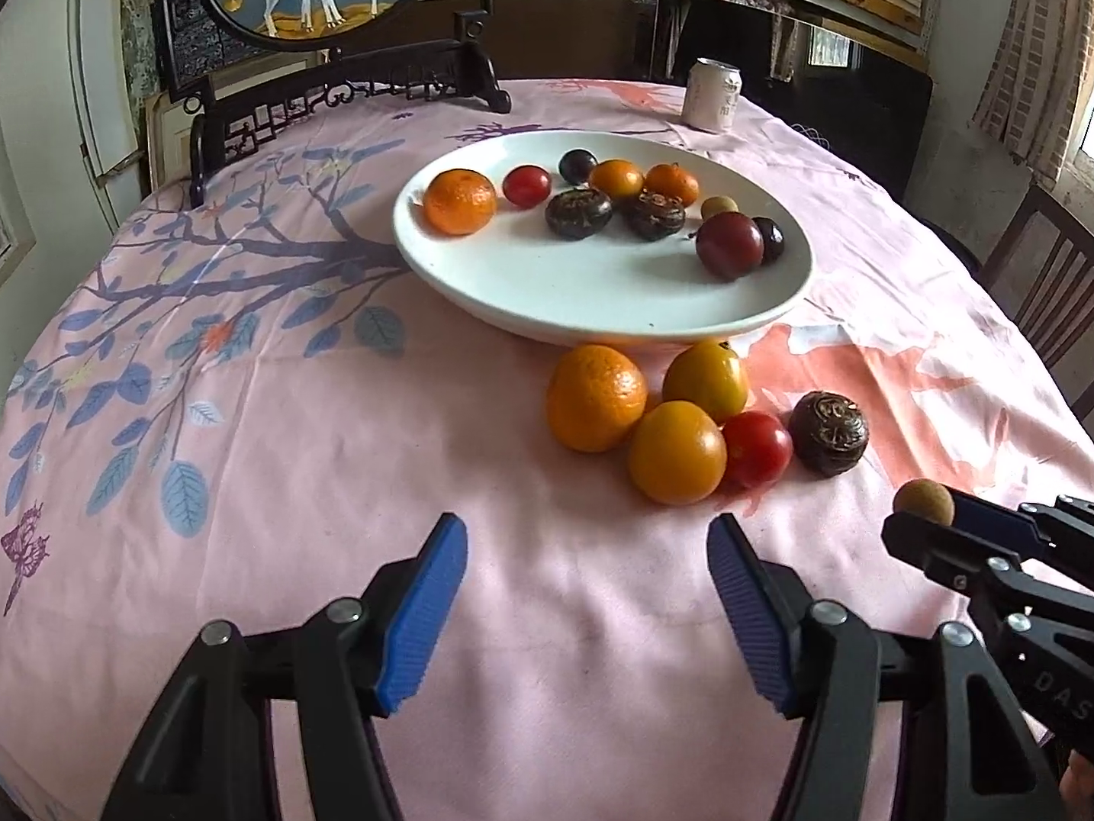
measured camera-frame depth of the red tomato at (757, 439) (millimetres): 170
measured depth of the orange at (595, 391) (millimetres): 167
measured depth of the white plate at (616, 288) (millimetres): 252
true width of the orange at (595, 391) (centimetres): 4
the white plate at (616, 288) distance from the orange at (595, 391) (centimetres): 10
